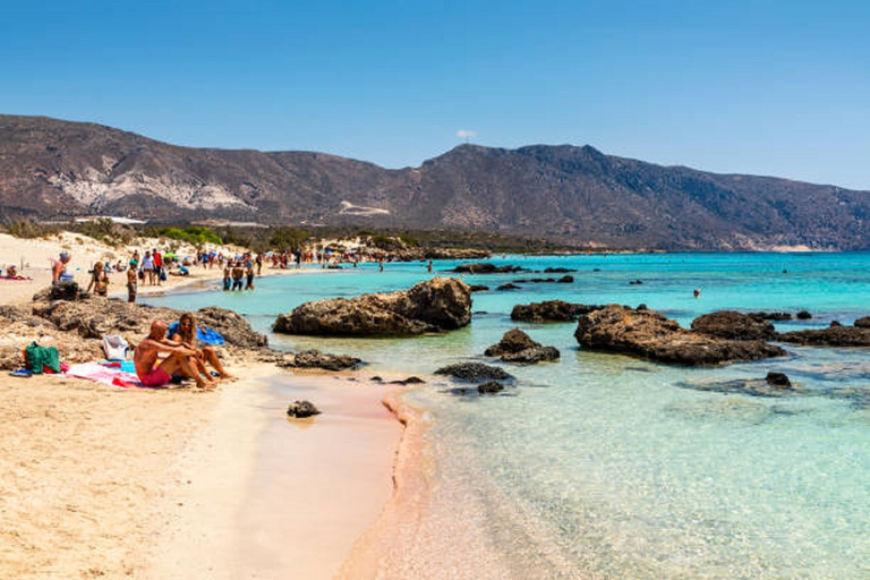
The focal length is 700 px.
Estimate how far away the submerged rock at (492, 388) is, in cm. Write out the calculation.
Edge pixels: (477, 387), (504, 387)
Physical size ≈ 40.2 cm
Apparent size = 504 - 477 = 27 px
Distance from the camera = focal length · physical size / apparent size = 700 · 40.2 / 27 = 1042.2 cm
